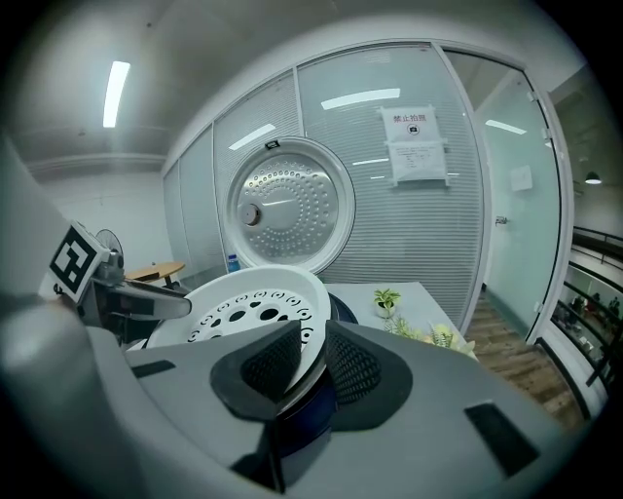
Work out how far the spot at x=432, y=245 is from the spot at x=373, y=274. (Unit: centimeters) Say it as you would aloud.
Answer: Forty-one centimetres.
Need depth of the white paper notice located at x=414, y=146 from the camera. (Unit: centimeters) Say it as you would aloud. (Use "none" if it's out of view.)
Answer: Sixty-two centimetres.
